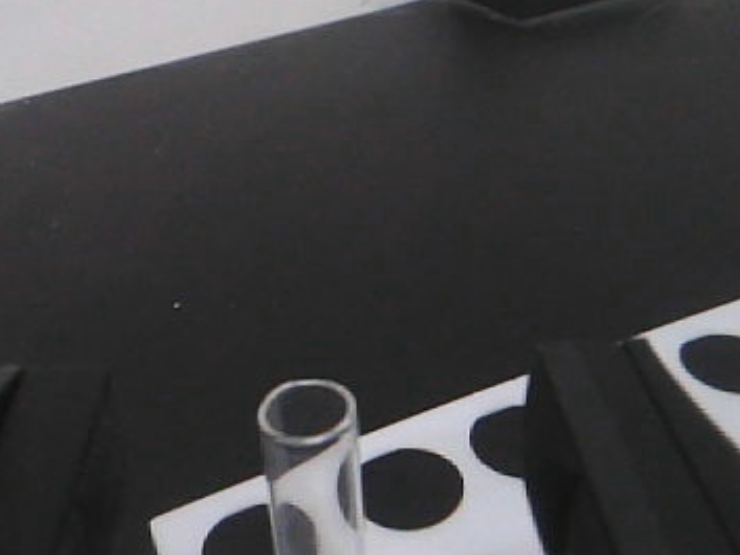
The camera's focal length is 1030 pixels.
Please identify which of the spot at x=296, y=227 and the spot at x=688, y=99 is nearest the camera.
spot at x=296, y=227

Measure the spot at x=688, y=99 to the spot at x=229, y=195, straight line. [centimetres]
26.7

Is the spot at x=466, y=97 less than 120 cm out from the lens? Write 1 for yes and 0 for no.
1

